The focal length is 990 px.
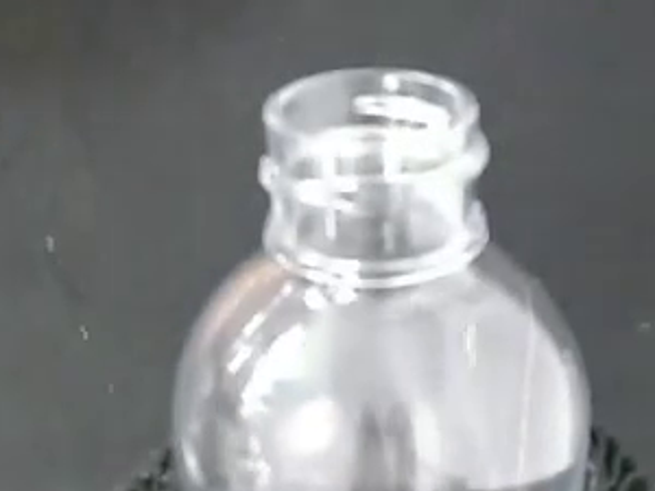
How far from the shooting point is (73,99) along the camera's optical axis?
234 millimetres

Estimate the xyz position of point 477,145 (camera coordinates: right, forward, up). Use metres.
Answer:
(0.036, 0.237, 0.024)

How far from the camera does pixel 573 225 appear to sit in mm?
242

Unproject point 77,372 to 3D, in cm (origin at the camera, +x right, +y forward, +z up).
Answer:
(-6.0, 24.5, -3.1)

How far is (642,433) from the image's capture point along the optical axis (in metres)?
0.252

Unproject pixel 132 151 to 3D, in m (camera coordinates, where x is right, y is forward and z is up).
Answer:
(-0.044, 0.236, 0.021)

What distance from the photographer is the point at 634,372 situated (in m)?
0.249

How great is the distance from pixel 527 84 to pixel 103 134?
9.9 centimetres

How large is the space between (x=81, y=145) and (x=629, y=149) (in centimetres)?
12.9

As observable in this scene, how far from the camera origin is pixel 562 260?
243 mm

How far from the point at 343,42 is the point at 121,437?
0.110 meters

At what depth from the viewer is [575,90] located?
236 mm

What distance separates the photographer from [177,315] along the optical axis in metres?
0.244

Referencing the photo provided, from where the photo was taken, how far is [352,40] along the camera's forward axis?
0.764 feet

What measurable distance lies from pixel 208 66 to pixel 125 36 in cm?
1.9

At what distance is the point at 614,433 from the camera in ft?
0.825

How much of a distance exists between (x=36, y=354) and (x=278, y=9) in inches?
3.91

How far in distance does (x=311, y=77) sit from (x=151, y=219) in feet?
0.164
